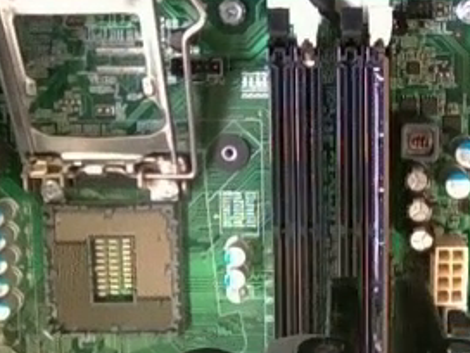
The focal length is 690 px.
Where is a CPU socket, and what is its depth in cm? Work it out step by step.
Location: (107, 263)
Edges: (50, 269), (178, 269)
Span in the image = 178 - 50 = 128 px
Physical span ≈ 4.0 cm
Distance = focal length * physical span / span in the image = 690 * 4.0 / 128 = 21.6 cm
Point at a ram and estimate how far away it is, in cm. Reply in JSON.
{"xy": [377, 187], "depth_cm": 19.4}
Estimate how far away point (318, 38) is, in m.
0.197
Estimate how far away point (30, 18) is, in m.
0.204
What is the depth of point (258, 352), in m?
0.219
